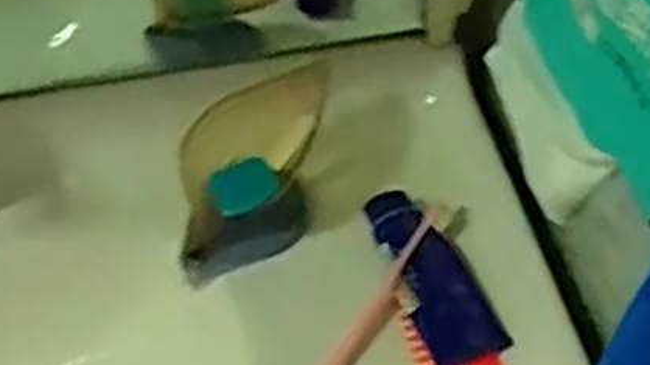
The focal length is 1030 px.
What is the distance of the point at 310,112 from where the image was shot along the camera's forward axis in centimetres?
84.3

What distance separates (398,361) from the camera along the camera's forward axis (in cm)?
75.4

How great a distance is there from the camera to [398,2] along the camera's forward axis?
1039mm

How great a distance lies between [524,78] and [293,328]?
1.221 ft

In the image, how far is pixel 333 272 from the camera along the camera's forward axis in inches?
31.44

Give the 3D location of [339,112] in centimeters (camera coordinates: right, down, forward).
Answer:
(1.3, -5.9, 87.2)

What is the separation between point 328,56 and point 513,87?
0.381m

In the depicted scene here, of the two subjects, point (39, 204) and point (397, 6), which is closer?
point (39, 204)

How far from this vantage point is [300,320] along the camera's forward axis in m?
0.786

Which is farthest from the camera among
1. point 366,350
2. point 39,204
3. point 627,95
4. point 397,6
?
point 397,6

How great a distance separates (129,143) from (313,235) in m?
0.181

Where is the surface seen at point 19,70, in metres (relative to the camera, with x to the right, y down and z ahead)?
(-0.325, -0.120, 1.139)

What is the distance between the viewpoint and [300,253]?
0.823 meters

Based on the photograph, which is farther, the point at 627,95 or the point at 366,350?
the point at 366,350

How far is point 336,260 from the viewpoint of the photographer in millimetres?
804

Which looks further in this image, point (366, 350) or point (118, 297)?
point (118, 297)

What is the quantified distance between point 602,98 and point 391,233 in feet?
1.375

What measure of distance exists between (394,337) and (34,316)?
324 mm

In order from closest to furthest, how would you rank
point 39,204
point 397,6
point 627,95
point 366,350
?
point 627,95, point 366,350, point 39,204, point 397,6

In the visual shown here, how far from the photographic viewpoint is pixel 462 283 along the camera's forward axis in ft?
2.516

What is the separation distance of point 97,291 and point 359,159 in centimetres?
25.3

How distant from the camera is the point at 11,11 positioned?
106.9 centimetres

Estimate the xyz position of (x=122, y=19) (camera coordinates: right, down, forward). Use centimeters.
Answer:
(-22.1, -17.9, 115.4)
